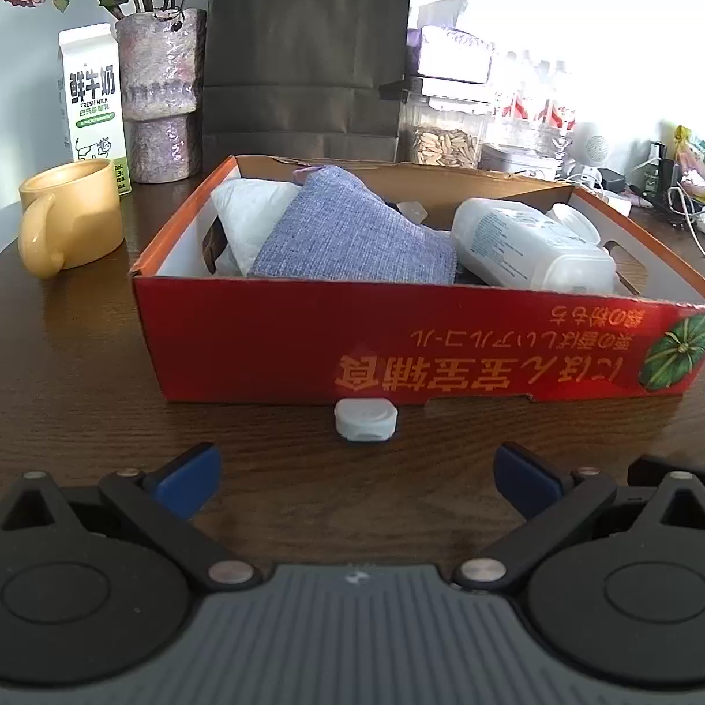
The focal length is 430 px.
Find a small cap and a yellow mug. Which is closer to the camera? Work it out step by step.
Small cap: at (362, 419), depth: about 18.3 cm
Yellow mug: at (71, 203), depth: about 28.0 cm
Compare the depths: 18.3 < 28.0
Closer to the camera: small cap
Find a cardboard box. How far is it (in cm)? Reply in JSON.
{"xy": [221, 338], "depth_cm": 17.6}
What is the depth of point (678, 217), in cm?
62.8
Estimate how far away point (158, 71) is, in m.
0.412
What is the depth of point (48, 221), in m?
0.269
